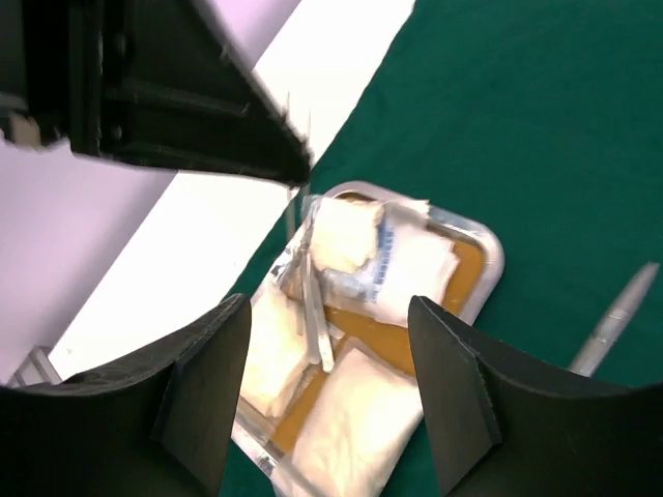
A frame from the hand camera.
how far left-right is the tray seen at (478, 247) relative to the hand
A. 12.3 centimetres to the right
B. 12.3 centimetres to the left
A
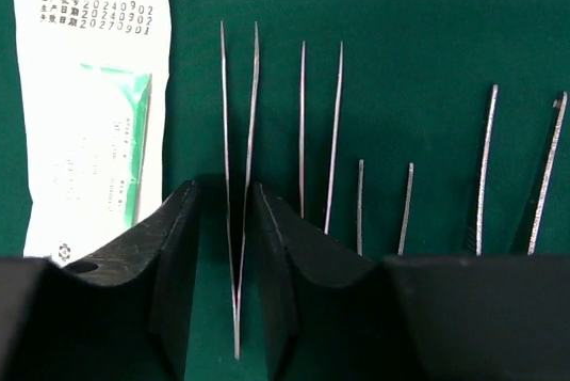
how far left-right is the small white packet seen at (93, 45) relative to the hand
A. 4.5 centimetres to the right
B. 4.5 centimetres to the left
B
